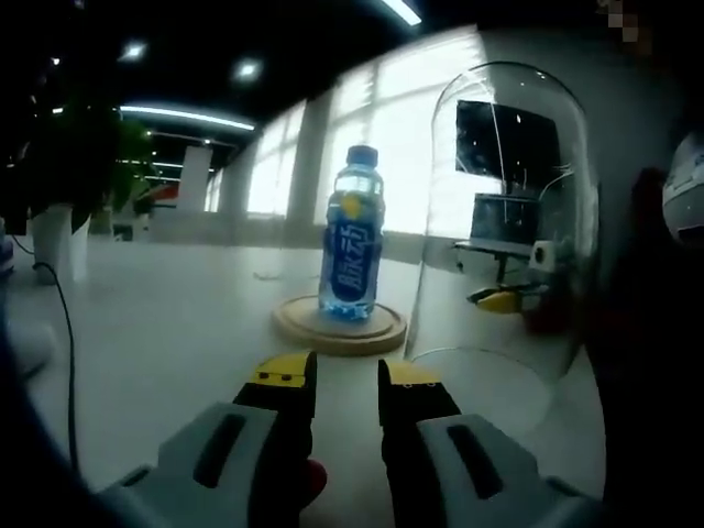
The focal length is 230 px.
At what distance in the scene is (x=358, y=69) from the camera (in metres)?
1.93

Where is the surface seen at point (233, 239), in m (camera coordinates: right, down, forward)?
(-0.608, -0.087, 1.029)

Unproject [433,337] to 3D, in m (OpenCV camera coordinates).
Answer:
(0.102, 0.107, 0.286)

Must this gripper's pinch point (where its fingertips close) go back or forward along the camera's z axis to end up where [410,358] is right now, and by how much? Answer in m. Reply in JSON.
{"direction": "forward", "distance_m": 0.101}

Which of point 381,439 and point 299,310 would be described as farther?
point 299,310

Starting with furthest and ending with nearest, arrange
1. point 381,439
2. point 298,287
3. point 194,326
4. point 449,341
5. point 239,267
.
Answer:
point 239,267, point 298,287, point 449,341, point 194,326, point 381,439

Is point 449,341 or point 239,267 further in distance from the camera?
point 239,267

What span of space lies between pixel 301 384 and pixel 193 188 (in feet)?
16.99

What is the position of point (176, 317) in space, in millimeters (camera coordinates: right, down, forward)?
(-232, 77, 224)

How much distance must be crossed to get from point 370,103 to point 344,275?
6.940ft

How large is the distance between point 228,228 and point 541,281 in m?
1.18

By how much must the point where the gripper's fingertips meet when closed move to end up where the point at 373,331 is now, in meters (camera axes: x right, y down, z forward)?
(0.020, 0.033, 0.126)

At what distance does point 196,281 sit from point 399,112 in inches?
72.21

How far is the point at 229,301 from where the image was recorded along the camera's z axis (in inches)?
12.79

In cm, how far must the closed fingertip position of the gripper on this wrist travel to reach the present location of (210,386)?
11.8

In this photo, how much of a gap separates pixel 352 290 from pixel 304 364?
0.17 m

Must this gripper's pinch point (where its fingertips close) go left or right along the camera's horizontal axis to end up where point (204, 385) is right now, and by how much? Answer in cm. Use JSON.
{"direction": "left", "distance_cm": 11.4}

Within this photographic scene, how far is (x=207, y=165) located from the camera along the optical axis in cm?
384.8

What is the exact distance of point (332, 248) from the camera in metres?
0.26

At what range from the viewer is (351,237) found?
0.830 feet

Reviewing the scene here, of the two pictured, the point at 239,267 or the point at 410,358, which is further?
the point at 239,267

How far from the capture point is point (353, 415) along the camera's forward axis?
134 mm

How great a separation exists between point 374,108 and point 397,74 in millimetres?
412

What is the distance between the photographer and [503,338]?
0.907ft

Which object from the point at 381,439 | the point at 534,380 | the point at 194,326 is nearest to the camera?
the point at 381,439

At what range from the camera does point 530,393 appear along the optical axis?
14.1cm

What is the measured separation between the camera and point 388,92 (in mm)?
1668
